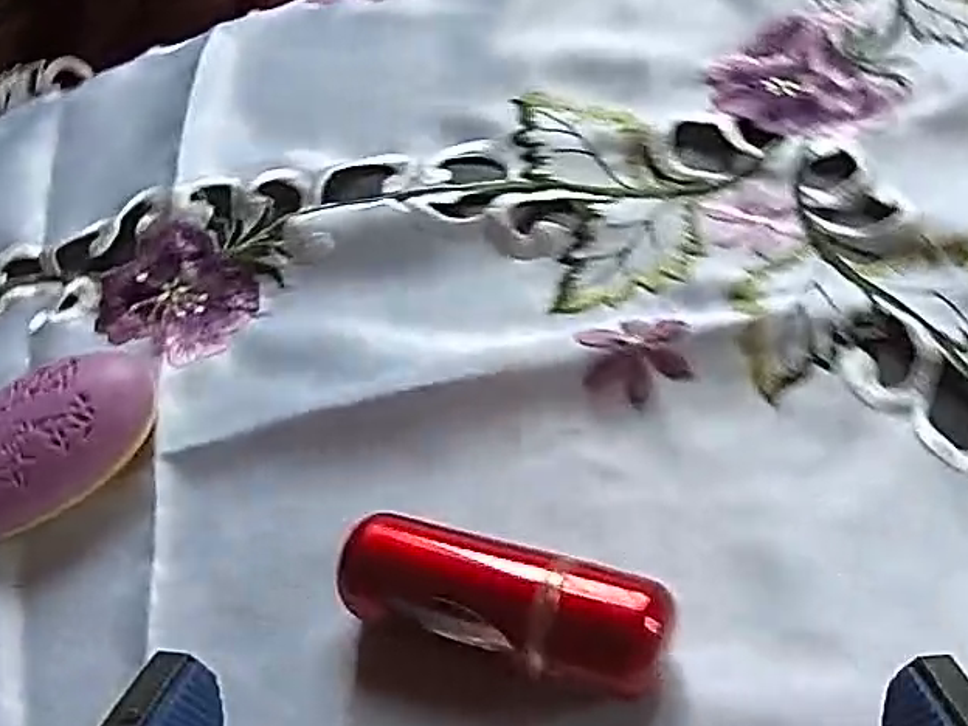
Which of the red cylinder at pixel <553, 613> or the dark flower at pixel <182, 298> could be slid left, as the camera sees it, without getting any closer to the other?
Answer: the dark flower
If the flowered cloth at pixel <880, 270> were pushed to the left in the image, would it end up nearer the photo's centre?
Answer: yes
If objects are stored in an array ordered by image column, with index 0 at the left, which gets index 0: the red cylinder at pixel <553, 613> or the dark flower at pixel <182, 298>?
Answer: the dark flower
If you read the image row by row starting at the bottom edge, which of the dark flower at pixel <182, 298> or the red cylinder at pixel <553, 613> comes up first?
Answer: the red cylinder
Should the operator aim the camera further left or right to push the flowered cloth at pixel <880, 270> out of the frame sooner?
Answer: left
